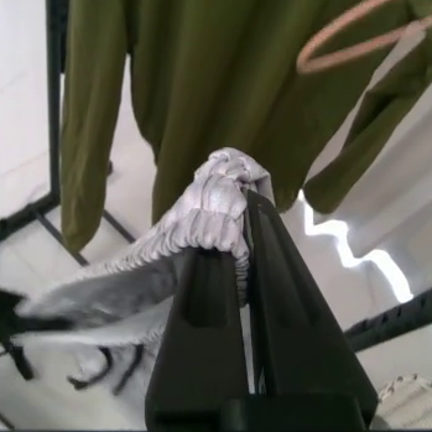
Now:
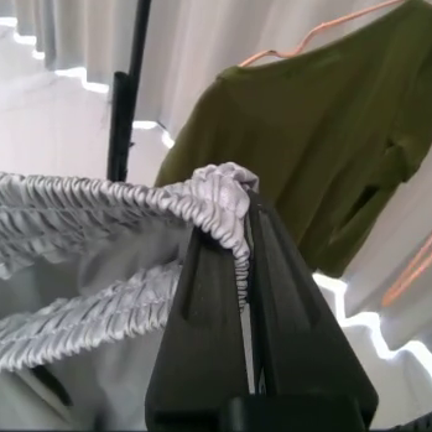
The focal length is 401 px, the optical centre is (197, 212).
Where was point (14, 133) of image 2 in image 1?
out of view
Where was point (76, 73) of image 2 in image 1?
out of view
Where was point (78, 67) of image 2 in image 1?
out of view
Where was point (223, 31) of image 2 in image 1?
out of view
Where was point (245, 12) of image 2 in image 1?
out of view
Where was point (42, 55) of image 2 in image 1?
out of view
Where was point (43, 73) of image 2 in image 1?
out of view
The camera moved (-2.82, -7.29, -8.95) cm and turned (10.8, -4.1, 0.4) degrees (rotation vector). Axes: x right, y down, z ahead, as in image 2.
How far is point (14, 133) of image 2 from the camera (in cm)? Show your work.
Match in image 1: out of view, so can't triangulate
Estimated depth ≈ 162.7 cm
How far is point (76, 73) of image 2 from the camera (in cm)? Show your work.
Match in image 1: out of view, so can't triangulate
Estimated depth ≈ 194.0 cm
